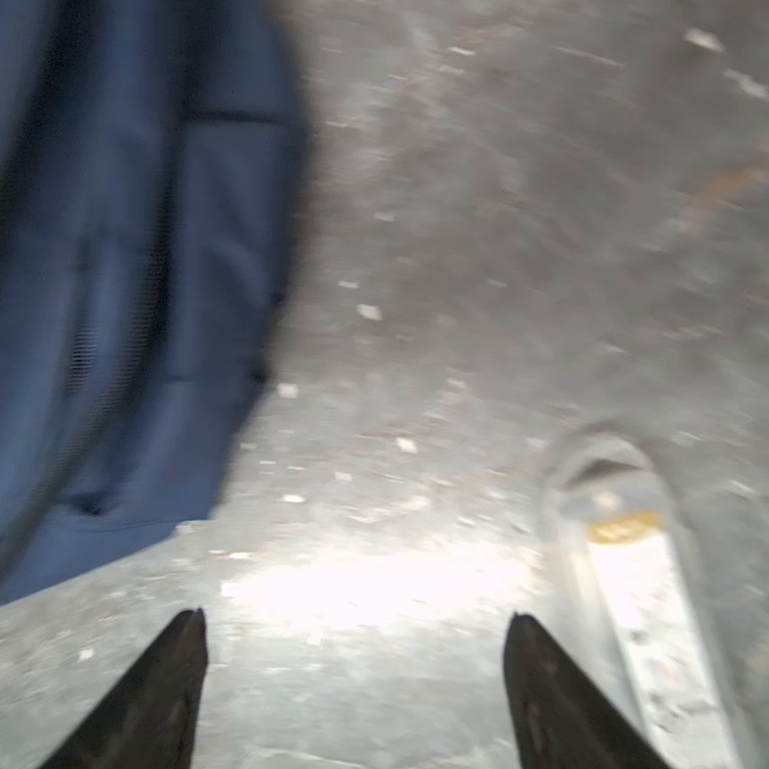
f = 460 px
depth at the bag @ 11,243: 155 mm
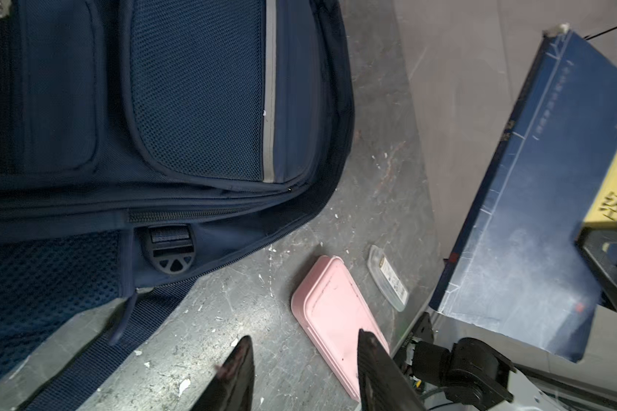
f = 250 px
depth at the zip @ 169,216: 171 mm
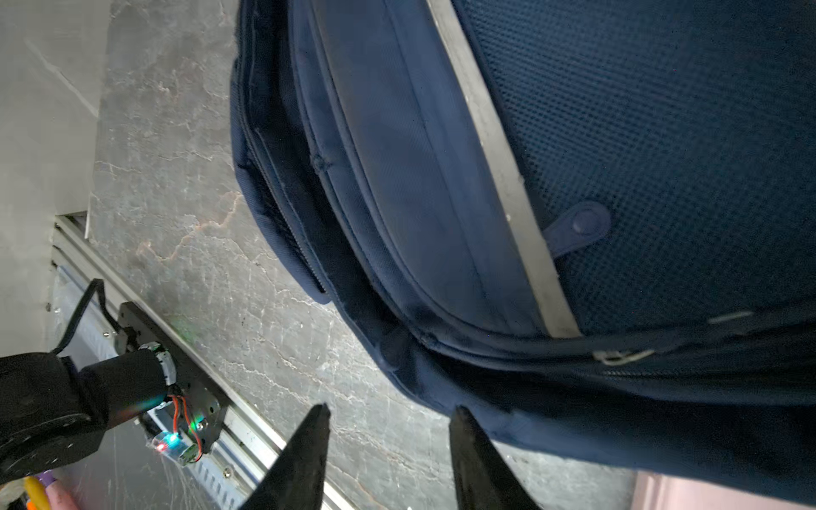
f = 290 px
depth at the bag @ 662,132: 78 mm
